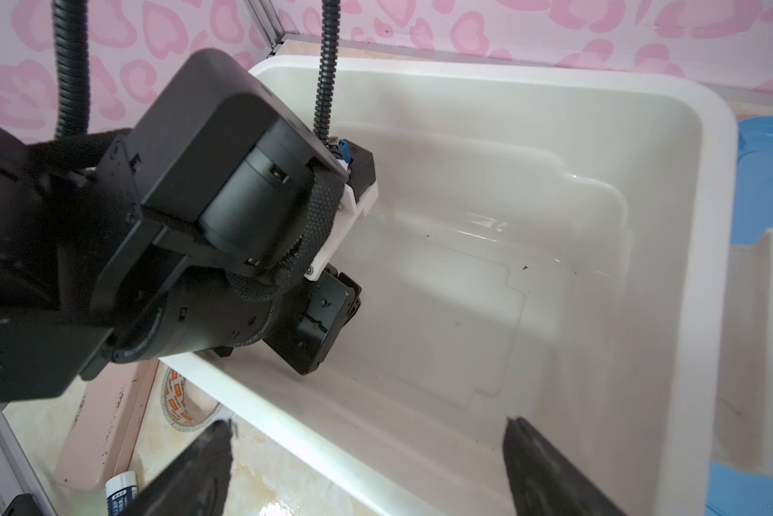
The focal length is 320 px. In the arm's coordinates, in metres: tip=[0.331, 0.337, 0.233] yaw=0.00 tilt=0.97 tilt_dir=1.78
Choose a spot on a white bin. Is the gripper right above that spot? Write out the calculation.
White bin: at (535, 255)
Going straight down, the gripper lands at: (435, 430)
Gap right in the image ≈ 0.113 m
Gap up in the image ≈ 0.143 m
Image right, in the arm's axes = (cos(yaw), sin(yaw)) = (cos(0.00), sin(0.00)) = (1.000, 0.000)
Image up, in the arm's axes = (-sin(yaw), cos(yaw)) = (0.000, 1.000)
Move = gap right × image right + gap up × image up = 0.113 × (1.000, 0.000) + 0.143 × (0.000, 1.000) = (0.113, 0.143) m
New position = tip + move = (0.331, 0.337) + (0.113, 0.143) = (0.444, 0.480) m
Length of the move = √(0.113² + 0.143²) = 0.182 m
Lined up (within 0.02 m)? 0.182 ≥ 0.02, so no
